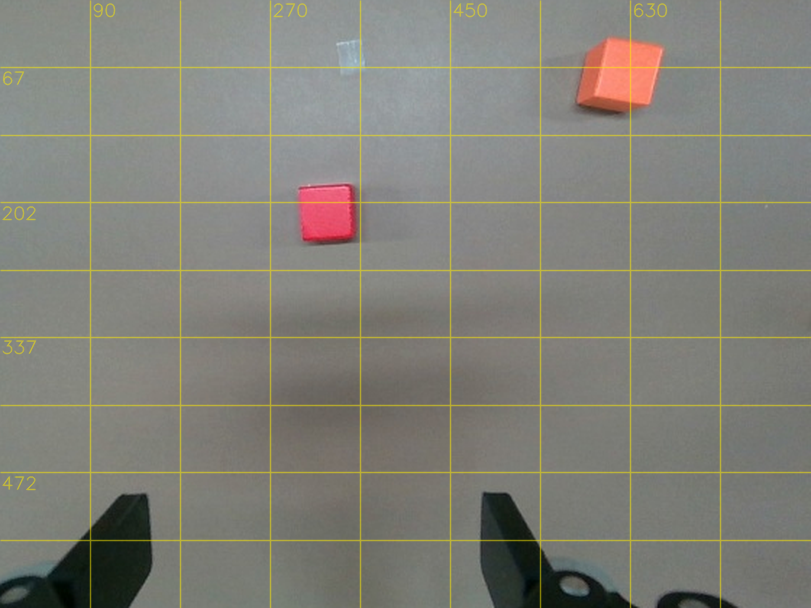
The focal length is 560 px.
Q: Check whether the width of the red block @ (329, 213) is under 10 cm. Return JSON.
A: {"estimate": true}
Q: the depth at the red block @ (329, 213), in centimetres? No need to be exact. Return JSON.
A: {"estimate_cm": 51}
